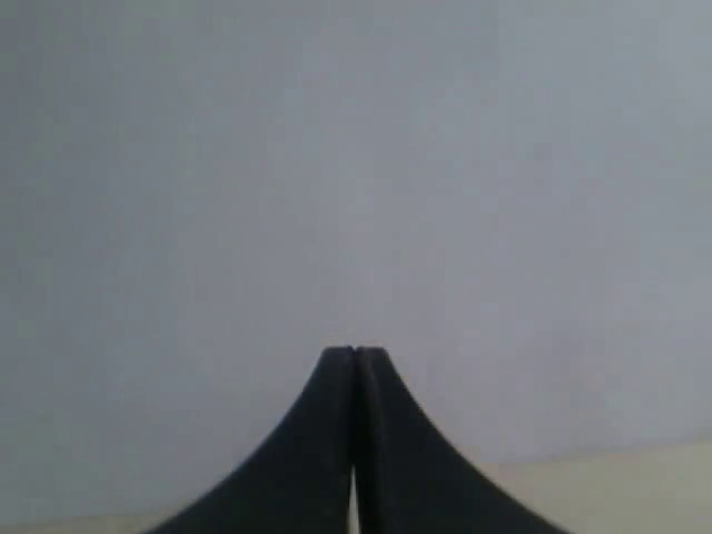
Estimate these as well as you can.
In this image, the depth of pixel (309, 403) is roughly 9.1 centimetres.
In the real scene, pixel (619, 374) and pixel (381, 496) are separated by 65.1 centimetres, point to point.
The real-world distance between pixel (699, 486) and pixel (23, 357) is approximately 74.4 centimetres.
